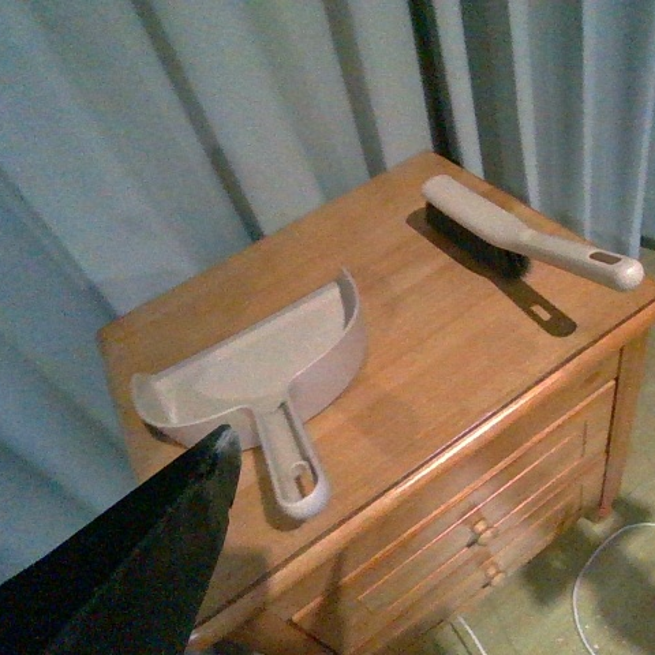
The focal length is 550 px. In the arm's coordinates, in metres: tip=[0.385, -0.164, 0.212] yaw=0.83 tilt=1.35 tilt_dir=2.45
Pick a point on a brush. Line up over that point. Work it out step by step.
Brush: at (519, 246)
Spot straight below the gripper: below the image
Error right in the image ≈ 0.046 m
Error up in the image ≈ 0.329 m
Image right, in the arm's axes = (cos(yaw), sin(yaw)) = (cos(0.83), sin(0.83)) = (0.675, 0.738)
Image up, in the arm's axes = (-sin(yaw), cos(yaw)) = (-0.738, 0.675)
Move = error right * image right + error up * image up = 0.046 * (0.675, 0.738) + 0.329 * (-0.738, 0.675) = (-0.212, 0.256) m
Target = tip + move = (0.385, -0.164) + (-0.212, 0.256) = (0.173, 0.092) m
Length of the move = sqrt((-0.212)^2 + 0.256^2) = 0.332 m
Already lined up (within 0.02 m)? 0.332 >= 0.02, so no
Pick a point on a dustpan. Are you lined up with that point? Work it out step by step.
Dustpan: at (266, 367)
Spot straight below the gripper: below the image
Error right in the image ≈ -0.201 m
Error up in the image ≈ 0.296 m
Image right, in the arm's axes = (cos(yaw), sin(yaw)) = (cos(0.83), sin(0.83)) = (0.675, 0.738)
Image up, in the arm's axes = (-sin(yaw), cos(yaw)) = (-0.738, 0.675)
Move = error right * image right + error up * image up = -0.201 * (0.675, 0.738) + 0.296 * (-0.738, 0.675) = (-0.354, 0.051) m
Target = tip + move = (0.385, -0.164) + (-0.354, 0.051) = (0.031, -0.113) m
Length of the move = sqrt((-0.354)^2 + 0.051^2) = 0.358 m
Lined up (within 0.02 m)? 0.358 >= 0.02, so no
